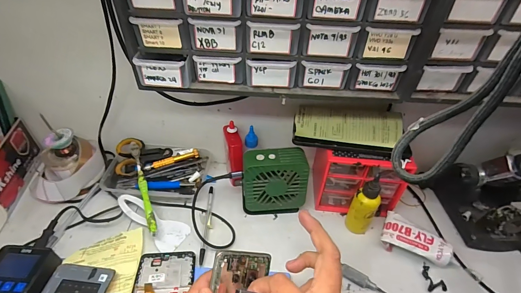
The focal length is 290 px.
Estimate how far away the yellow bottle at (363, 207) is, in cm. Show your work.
Edge pixels: (380, 174), (351, 232)
Real span across the view: about 9.7 cm
Apparent span = sqrt((380 - 351)^2 + (232 - 174)^2) = 65 px
Depth = focal length * real span / apparent span = 290 * 9.7 / 65 = 43.3 cm
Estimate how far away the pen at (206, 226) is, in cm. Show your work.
Edge pixels: (212, 186), (201, 266)
Real span across the view: about 12.6 cm
Apparent span = sqrt((212 - 201)^2 + (266 - 186)^2) = 81 px
Depth = focal length * real span / apparent span = 290 * 12.6 / 81 = 45.1 cm
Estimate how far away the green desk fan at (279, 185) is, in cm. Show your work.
Edge pixels: (241, 181), (308, 181)
Real span across the view: about 10.5 cm
Apparent span = 308 - 241 = 67 px
Depth = focal length * real span / apparent span = 290 * 10.5 / 67 = 45.4 cm
